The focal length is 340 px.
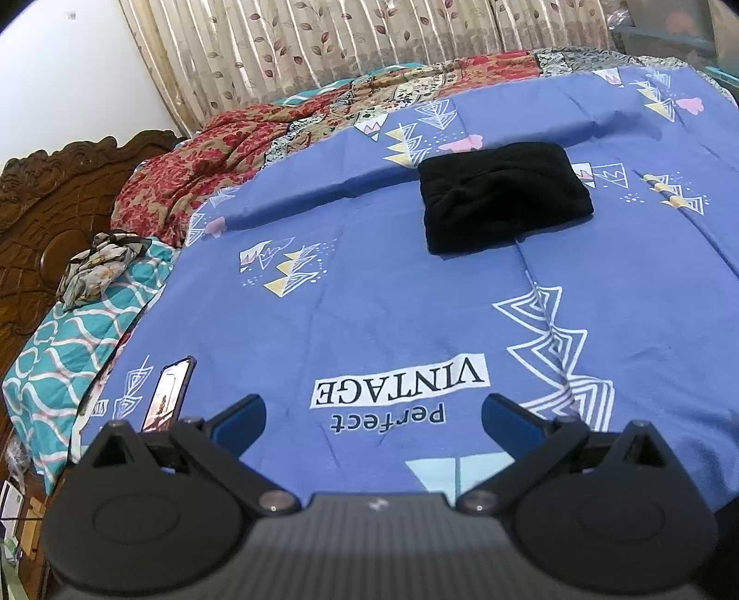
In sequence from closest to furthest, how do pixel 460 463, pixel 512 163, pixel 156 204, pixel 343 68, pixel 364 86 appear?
pixel 460 463
pixel 512 163
pixel 156 204
pixel 364 86
pixel 343 68

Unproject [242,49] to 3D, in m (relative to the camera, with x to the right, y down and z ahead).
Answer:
(-0.561, -1.107, 1.017)

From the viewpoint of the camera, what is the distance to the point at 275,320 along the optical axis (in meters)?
0.42

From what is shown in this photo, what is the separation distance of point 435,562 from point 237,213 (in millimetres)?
808

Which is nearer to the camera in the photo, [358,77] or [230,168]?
[230,168]

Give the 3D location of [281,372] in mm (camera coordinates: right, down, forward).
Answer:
(-103, 59, 354)

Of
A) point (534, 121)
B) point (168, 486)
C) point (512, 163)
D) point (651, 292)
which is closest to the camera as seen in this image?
point (168, 486)

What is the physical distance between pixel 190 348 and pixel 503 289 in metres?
0.43

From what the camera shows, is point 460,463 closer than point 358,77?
Yes

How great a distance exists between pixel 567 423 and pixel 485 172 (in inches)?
13.81

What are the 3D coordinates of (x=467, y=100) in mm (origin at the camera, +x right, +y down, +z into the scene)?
(181, -439, 581)

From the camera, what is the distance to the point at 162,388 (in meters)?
0.41

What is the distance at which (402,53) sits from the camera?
1045 mm

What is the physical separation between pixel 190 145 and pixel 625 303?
3.932 feet

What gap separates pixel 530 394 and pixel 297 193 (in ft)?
1.95

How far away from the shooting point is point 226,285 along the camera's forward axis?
1.816ft

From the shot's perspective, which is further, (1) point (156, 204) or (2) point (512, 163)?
(1) point (156, 204)

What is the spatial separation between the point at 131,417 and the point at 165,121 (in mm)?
1440

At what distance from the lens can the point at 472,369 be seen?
11.00 inches

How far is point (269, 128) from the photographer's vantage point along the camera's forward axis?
85.2cm

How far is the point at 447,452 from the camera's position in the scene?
0.767ft

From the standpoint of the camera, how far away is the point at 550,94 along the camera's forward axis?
52.9cm

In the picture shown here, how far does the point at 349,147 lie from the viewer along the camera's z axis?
2.139ft
